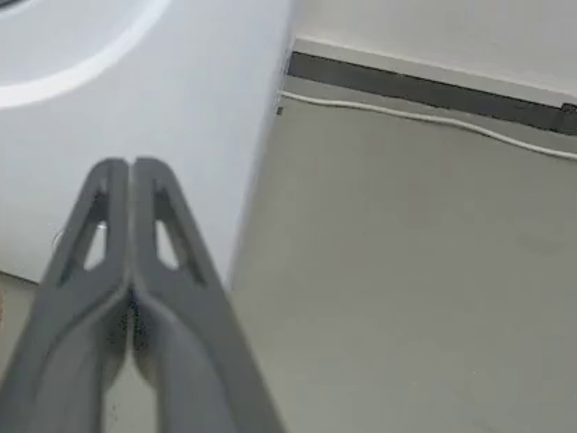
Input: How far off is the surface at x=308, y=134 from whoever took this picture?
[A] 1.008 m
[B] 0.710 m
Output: [A]
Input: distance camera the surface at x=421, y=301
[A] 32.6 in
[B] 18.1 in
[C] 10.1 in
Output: [A]
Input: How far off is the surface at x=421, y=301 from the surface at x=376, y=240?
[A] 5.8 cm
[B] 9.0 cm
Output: [B]
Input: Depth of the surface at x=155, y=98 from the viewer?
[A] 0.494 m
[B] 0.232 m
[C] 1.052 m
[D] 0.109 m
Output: [A]
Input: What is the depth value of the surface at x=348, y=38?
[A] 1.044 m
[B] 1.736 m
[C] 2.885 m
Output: [A]
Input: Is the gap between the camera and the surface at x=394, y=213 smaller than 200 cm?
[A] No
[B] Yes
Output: [B]
